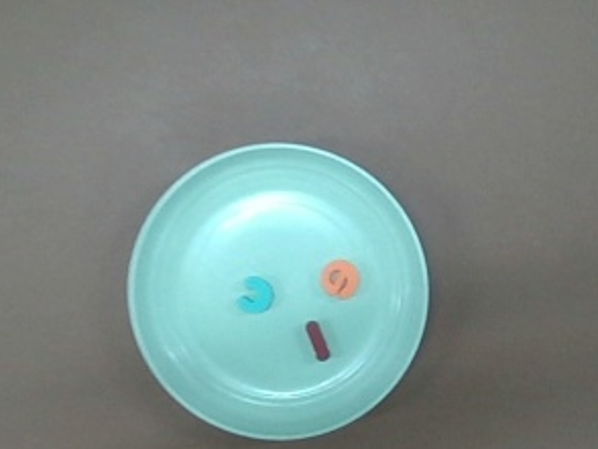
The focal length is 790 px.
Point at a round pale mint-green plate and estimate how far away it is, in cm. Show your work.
Position in the image: (234, 289)
Edge pixels: (129, 292), (428, 292)
Apparent size = 428 − 129 = 299 px
Physical size ≈ 19.8 cm
Depth = focal length × physical size / apparent size = 790 × 19.8 / 299 = 52.3 cm
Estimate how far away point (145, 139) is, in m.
0.54
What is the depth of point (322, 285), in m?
0.54
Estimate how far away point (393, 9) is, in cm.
52.2
